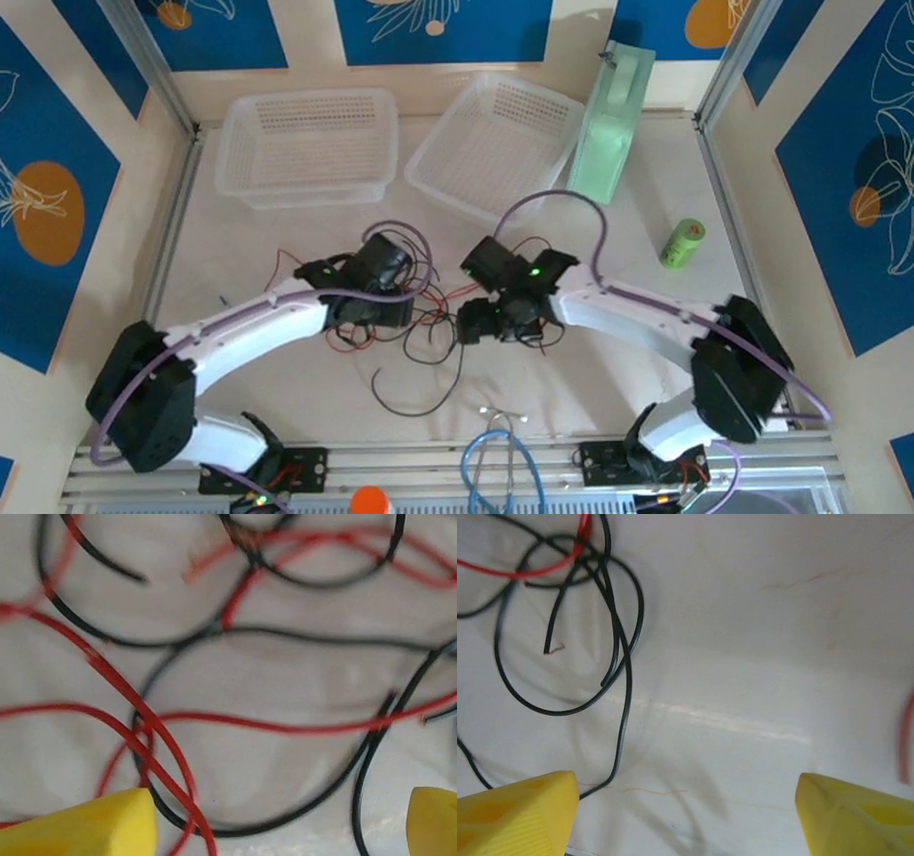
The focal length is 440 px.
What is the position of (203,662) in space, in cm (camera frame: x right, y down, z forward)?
(-0.9, -0.9, 16.6)

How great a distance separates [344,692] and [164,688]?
0.220 ft

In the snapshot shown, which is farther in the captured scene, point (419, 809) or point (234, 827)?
point (234, 827)

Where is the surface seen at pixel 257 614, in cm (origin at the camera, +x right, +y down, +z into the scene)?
(1.1, -2.7, 16.3)

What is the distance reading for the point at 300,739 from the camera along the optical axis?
6.58 inches

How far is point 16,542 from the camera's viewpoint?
0.165 m

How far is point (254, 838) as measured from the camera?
172 millimetres

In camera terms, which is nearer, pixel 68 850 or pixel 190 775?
pixel 68 850

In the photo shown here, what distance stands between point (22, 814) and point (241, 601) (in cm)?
11.3

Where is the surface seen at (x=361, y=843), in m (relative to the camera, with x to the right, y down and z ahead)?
(0.051, 0.061, 0.169)

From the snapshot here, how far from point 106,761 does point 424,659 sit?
12.5cm

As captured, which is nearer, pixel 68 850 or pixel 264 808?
pixel 68 850

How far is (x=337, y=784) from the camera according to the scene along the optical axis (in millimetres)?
168

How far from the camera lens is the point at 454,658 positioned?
0.161 m

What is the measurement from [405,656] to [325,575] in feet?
0.144

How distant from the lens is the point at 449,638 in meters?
0.160

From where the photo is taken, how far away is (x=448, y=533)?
0.510 feet

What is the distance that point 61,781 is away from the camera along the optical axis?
174 mm

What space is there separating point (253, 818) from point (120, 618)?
9.0cm

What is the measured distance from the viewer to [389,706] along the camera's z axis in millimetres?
164

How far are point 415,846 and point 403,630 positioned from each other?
0.308 ft
